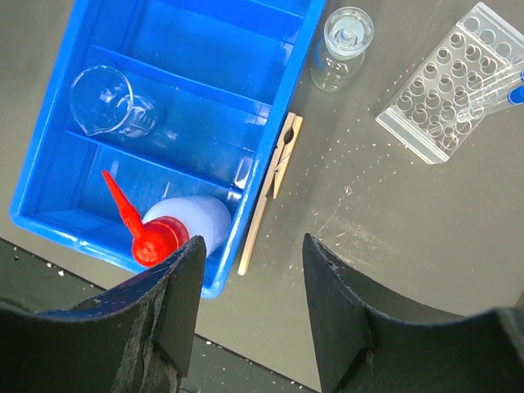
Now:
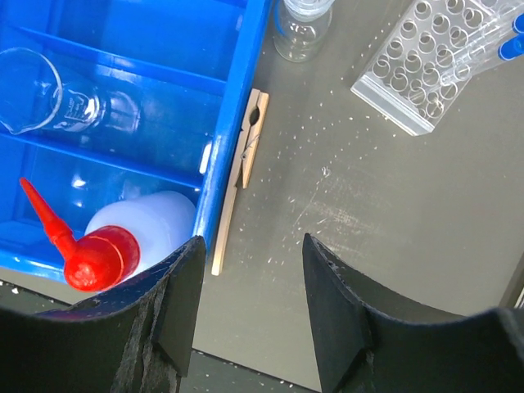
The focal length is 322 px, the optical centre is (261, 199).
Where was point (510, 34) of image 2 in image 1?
[520, 82]
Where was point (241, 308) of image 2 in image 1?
[261, 308]
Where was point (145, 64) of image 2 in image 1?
[199, 84]
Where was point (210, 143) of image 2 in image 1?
[249, 157]
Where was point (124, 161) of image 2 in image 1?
[173, 166]
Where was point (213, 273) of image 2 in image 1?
[239, 272]
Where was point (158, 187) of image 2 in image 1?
[197, 191]
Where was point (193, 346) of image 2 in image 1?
[212, 341]
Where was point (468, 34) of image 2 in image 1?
[483, 79]
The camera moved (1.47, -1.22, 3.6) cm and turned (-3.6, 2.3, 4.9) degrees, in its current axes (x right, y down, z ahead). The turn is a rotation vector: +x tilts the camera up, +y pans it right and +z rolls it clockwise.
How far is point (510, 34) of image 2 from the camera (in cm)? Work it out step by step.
In image 1: (520, 82)
Lens distortion: small
With the camera's turn undone = (520, 82) rotated by (3.6, -2.3, -4.9) degrees = (494, 41)
Disparity in x = 494 - 510 = -16 px
Pixels from centre = 494 - 261 = 233 px
Depth = (focal length * move right - pixels from centre * move ahead) / disparity = (322 * 1.47 - 233 * 3.6) / (-16) = (473.34 - 838.8) / (-16) = -365.46 / (-16) = 22.8 cm
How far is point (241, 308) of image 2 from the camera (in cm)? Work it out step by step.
In image 1: (261, 308)
Lens distortion: small
With the camera's turn undone = (261, 308) rotated by (3.6, -2.3, -4.9) degrees = (256, 286)
Disparity in y = 286 - 308 = -22 px
Pixels from centre = 286 - 199 = 87 px
Depth = (focal length * move down - pixels from centre * move ahead) / disparity = (322 * (-1.22) - 87 * 3.6) / (-22) = (-392.84 - 313.2) / (-22) = -706.04 / (-22) = 32.1 cm
